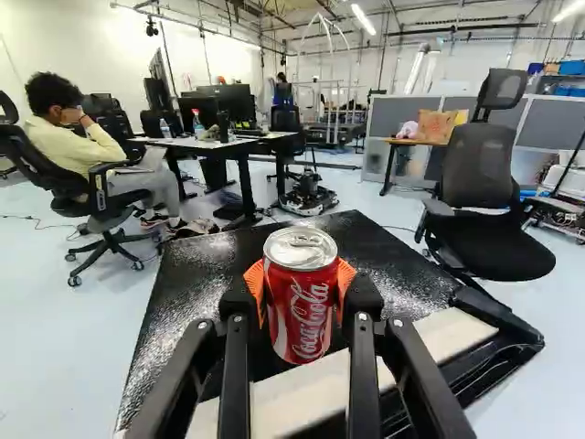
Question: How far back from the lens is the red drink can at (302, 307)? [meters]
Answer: 0.160 m

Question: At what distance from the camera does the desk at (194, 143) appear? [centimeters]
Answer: 185.1 cm

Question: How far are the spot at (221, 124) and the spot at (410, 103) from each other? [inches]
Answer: 97.6 in

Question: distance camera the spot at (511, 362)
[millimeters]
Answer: 264 mm

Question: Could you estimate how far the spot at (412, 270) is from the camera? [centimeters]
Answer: 38.3 cm

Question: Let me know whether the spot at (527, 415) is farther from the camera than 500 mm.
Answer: yes

